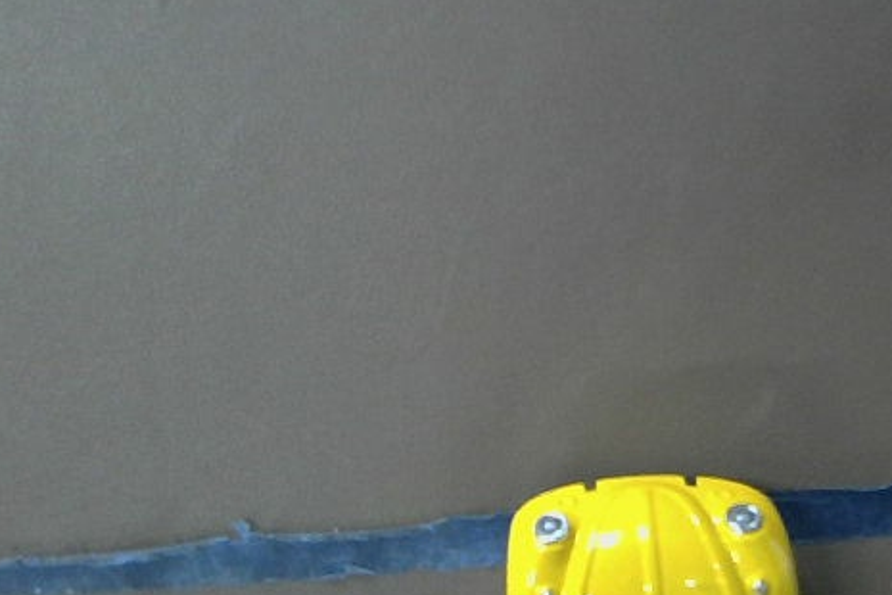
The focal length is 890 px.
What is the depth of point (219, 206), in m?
0.17
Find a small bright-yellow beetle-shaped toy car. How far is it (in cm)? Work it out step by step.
Position in the image: (653, 588)
Edges: (507, 587), (797, 587)
Span in the image = 797 - 507 = 290 px
Real span ≈ 4.7 cm
Depth = focal length × real span / span in the image = 890 × 4.7 / 290 = 14.4 cm
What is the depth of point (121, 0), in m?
0.17
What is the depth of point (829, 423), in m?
0.16
